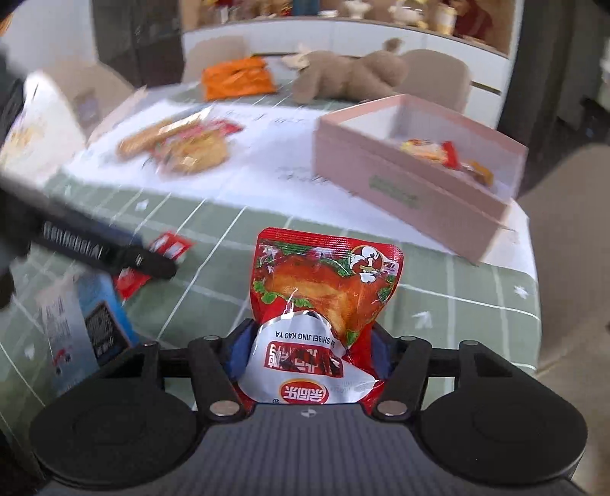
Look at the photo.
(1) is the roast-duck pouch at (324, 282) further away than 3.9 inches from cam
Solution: yes
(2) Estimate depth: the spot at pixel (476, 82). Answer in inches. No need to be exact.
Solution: around 37 inches
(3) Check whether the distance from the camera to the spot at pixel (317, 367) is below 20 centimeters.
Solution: yes
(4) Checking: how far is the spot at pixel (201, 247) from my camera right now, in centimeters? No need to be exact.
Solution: around 23 centimeters
